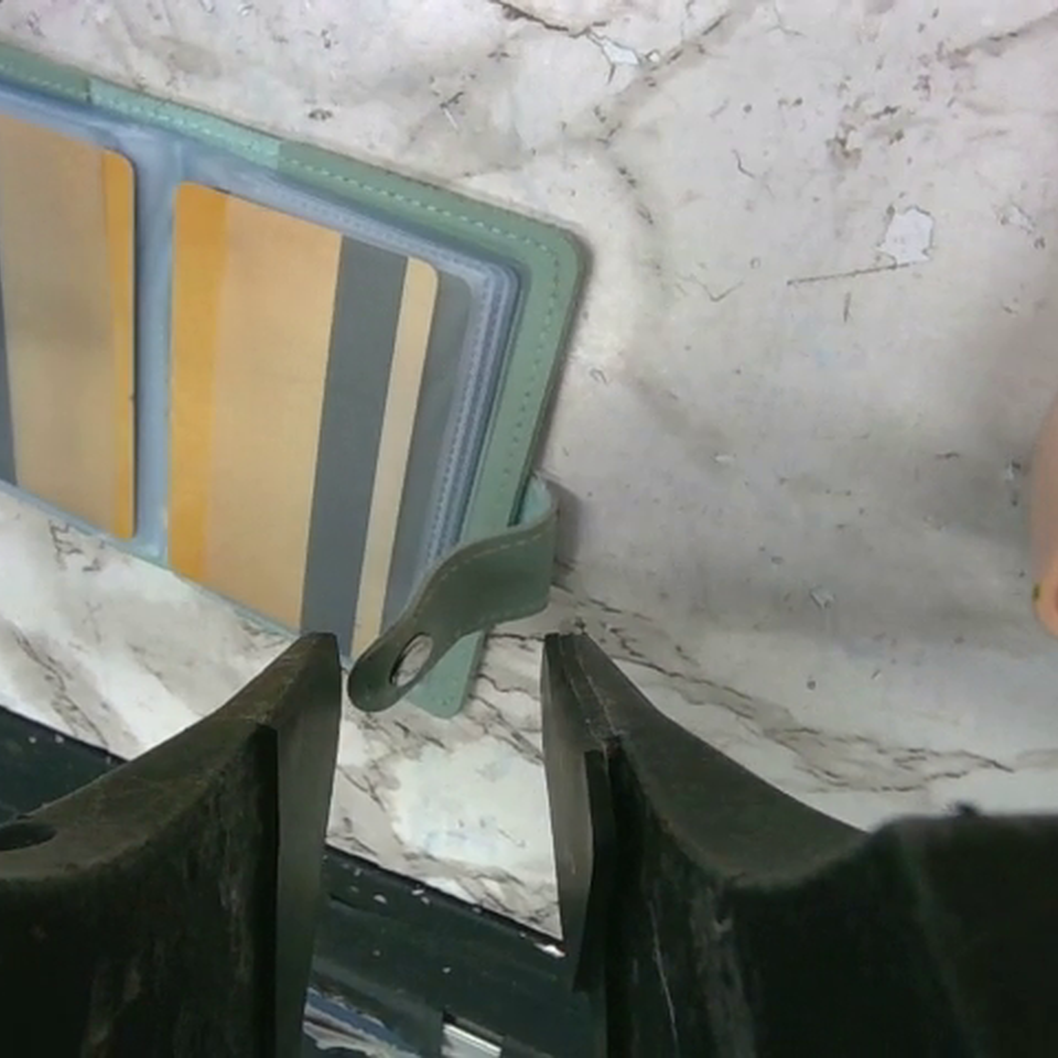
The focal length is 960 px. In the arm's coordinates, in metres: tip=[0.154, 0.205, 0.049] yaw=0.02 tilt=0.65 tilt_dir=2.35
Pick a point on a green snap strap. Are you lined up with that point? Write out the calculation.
Green snap strap: at (490, 583)
Going straight down, the gripper lands at: (513, 587)
Error right in the image ≈ -0.003 m
Error up in the image ≈ 0.001 m
Image right, in the arm's axes = (cos(yaw), sin(yaw)) = (cos(0.02), sin(0.02)) = (1.000, 0.020)
Image up, in the arm's axes = (-sin(yaw), cos(yaw)) = (-0.020, 1.000)
Move = error right * image right + error up * image up = -0.003 * (1.000, 0.020) + 0.001 * (-0.020, 1.000) = (-0.003, 0.001) m
Goal = tip + move = (0.154, 0.205) + (-0.003, 0.001) = (0.151, 0.206) m
Length of the move = sqrt((-0.003)^2 + 0.001^2) = 0.003 m
Lined up (within 0.02 m)? 0.003 < 0.02, so yes
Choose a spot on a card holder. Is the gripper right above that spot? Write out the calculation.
Card holder: at (236, 331)
Going straight down, the gripper lands at: (513, 587)
Error right in the image ≈ -0.067 m
Error up in the image ≈ 0.037 m
Image right, in the arm's axes = (cos(yaw), sin(yaw)) = (cos(0.02), sin(0.02)) = (1.000, 0.020)
Image up, in the arm's axes = (-sin(yaw), cos(yaw)) = (-0.020, 1.000)
Move = error right * image right + error up * image up = -0.067 * (1.000, 0.020) + 0.037 * (-0.020, 1.000) = (-0.068, 0.036) m
Goal = tip + move = (0.154, 0.205) + (-0.068, 0.036) = (0.086, 0.241) m
Length of the move = sqrt((-0.068)^2 + 0.036^2) = 0.077 m
Lined up (within 0.02 m)? 0.077 >= 0.02, so no
